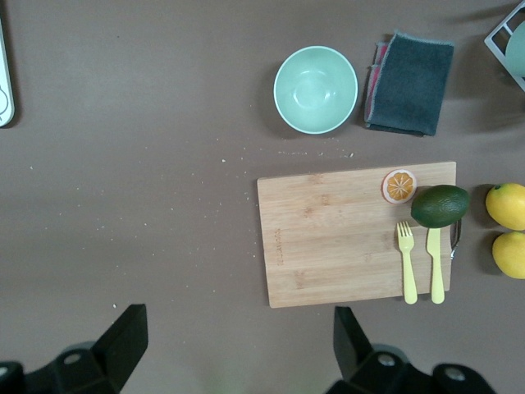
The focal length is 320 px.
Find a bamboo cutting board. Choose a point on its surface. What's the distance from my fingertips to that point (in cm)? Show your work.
Where the fingertips would meet: at (243, 313), depth ≈ 16.4 cm
Bamboo cutting board: at (357, 233), depth ≈ 54.4 cm
Forward = object depth − fingertip depth = 54.4 − 16.4 = 38.0 cm
Right of the fingertips ≈ 17.0 cm
Down from the fingertips ≈ 0.1 cm
Straight-line distance = √(forward² + right² + down²) = √(38.0² + 17.0² + 0.1²) = 41.6 cm
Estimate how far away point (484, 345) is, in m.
0.61
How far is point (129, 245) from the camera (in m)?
0.56
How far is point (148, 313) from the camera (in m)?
0.59
